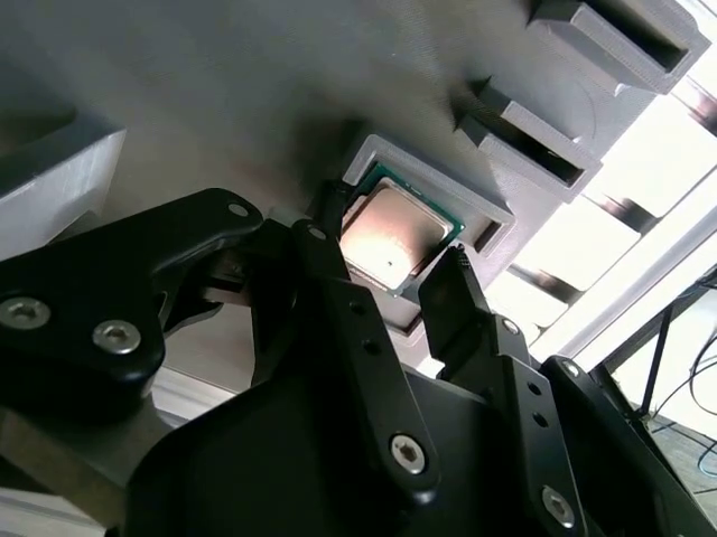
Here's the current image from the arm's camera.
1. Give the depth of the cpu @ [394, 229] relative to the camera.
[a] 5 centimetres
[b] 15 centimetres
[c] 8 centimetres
b
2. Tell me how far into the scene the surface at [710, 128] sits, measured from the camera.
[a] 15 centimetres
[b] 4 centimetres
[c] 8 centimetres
a
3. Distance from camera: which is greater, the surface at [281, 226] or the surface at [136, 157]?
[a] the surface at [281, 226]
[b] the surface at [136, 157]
b
